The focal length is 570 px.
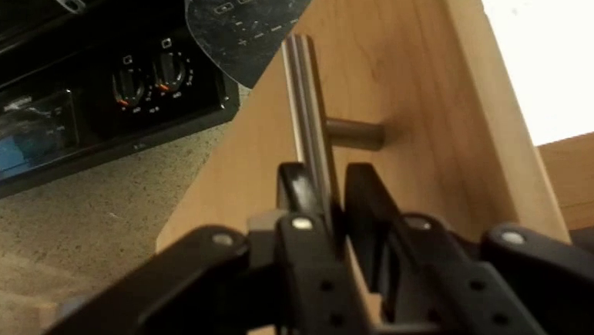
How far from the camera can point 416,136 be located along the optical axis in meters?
0.186

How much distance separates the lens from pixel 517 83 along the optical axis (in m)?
0.765

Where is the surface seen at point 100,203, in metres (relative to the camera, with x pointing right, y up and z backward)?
(-0.348, -0.064, -0.971)

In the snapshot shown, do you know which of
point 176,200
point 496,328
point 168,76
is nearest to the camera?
point 496,328

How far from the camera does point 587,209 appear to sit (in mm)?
390

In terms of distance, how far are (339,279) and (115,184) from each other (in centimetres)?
92.1

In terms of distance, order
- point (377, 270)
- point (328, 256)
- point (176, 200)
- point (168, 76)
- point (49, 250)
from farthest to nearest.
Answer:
1. point (49, 250)
2. point (176, 200)
3. point (168, 76)
4. point (377, 270)
5. point (328, 256)

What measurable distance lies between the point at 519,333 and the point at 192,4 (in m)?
0.643

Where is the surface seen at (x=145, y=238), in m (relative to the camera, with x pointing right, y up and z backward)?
(-0.254, -0.121, -0.933)

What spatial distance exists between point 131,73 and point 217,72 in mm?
144

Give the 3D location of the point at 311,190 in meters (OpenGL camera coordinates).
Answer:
(0.004, -0.006, -0.152)

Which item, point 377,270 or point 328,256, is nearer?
point 328,256

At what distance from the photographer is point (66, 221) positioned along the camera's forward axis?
0.997 metres

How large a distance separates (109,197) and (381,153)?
84.6 centimetres

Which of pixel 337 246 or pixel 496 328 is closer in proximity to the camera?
pixel 496 328

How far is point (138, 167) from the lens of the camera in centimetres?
94.9

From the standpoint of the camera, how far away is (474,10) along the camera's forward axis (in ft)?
0.575

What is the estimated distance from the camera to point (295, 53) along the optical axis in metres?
0.189

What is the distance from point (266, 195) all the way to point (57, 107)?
0.771 m

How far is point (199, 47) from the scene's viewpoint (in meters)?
0.801

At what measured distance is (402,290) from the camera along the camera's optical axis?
0.126 m

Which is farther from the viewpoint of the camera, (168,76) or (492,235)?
(168,76)

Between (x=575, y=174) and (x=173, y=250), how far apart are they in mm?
353
